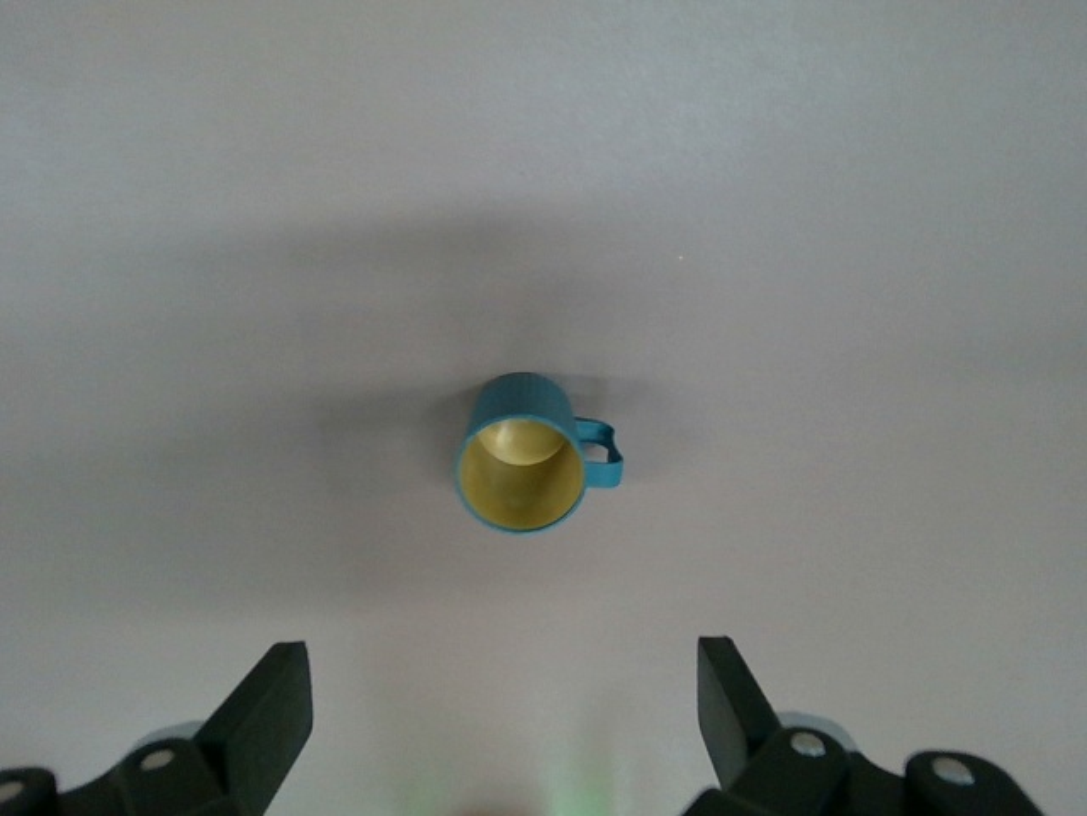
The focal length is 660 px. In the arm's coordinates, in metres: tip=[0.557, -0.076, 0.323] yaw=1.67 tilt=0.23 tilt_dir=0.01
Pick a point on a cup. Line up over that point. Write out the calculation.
Cup: pixel (527, 475)
Where the gripper would land: (537, 340)
Gap right in the picture ≈ -0.009 m
Gap up in the picture ≈ -0.100 m
Picture right, in the arm's axes = (cos(yaw), sin(yaw)) = (cos(1.67), sin(1.67)) = (-0.099, 0.995)
Picture up, in the arm's axes = (-sin(yaw), cos(yaw)) = (-0.995, -0.099)
Move = gap right * picture right + gap up * picture up = -0.009 * (-0.099, 0.995) + (-0.100) * (-0.995, -0.099) = (0.100, 0.001) m
New position = tip + move = (0.557, -0.076) + (0.100, 0.001) = (0.657, -0.075) m
Distance to move = sqrt(0.100^2 + 0.001^2) = 0.100 m
Lined up before the move (within 0.02 m)? 0.100 >= 0.02, so no
